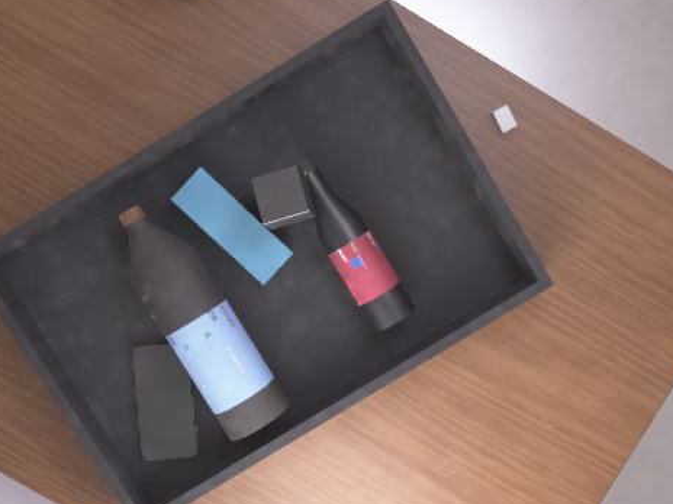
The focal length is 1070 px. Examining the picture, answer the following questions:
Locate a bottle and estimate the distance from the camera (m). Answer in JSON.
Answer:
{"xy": [356, 254], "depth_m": 1.322}

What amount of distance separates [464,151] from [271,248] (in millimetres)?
266

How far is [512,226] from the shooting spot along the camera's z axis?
1.317 metres

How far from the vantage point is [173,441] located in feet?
4.508

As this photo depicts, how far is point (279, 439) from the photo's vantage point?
51.80 inches

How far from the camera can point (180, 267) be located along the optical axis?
1.292 meters

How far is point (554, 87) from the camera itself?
199.9 centimetres

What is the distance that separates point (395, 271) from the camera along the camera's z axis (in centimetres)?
138.5

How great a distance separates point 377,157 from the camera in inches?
54.26

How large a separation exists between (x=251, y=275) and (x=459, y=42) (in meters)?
0.396

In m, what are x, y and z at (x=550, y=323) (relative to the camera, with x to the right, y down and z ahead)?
(0.279, 0.094, 1.400)

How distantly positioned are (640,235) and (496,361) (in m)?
0.247

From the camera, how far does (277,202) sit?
4.178 feet

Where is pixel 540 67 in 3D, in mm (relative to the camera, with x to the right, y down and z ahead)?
(373, -338, 1997)

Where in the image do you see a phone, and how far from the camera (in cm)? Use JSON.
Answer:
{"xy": [164, 403], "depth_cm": 137.2}

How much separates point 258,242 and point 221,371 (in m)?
0.170

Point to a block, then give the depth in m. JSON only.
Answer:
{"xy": [232, 225], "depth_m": 1.341}
